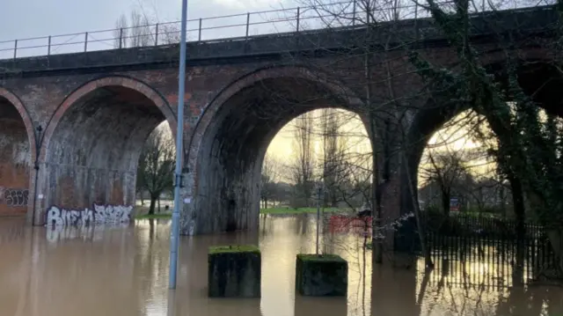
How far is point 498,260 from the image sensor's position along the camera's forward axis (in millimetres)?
13406

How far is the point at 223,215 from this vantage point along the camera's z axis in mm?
23094

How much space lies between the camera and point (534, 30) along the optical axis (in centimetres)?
1098

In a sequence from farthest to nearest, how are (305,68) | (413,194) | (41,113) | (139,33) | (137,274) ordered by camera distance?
1. (139,33)
2. (41,113)
3. (305,68)
4. (413,194)
5. (137,274)

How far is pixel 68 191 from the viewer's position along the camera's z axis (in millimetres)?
23766

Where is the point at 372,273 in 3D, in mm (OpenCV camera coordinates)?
(2118, 2681, 11906)

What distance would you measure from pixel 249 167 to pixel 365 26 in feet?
50.2

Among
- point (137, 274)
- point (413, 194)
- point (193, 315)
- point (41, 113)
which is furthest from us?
point (41, 113)

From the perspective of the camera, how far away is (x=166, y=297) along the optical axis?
8617mm

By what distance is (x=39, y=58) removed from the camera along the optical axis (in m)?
22.4

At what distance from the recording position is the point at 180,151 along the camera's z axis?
927cm

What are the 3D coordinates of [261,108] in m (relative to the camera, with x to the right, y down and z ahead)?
(-0.83, -2.07, 21.55)

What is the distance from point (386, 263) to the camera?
13523mm

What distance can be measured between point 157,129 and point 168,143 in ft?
5.84

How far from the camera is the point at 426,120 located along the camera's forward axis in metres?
16.4

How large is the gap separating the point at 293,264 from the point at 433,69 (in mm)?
6632

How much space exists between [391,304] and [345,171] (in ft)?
15.4

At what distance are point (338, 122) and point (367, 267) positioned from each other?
12.3 ft

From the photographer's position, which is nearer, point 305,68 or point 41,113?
point 305,68

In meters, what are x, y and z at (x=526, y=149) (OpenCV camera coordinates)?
(3.70, -0.13, 7.73)

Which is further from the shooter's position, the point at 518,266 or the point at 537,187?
the point at 518,266

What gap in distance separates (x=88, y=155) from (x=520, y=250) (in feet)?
64.5

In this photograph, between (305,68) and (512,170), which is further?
(305,68)
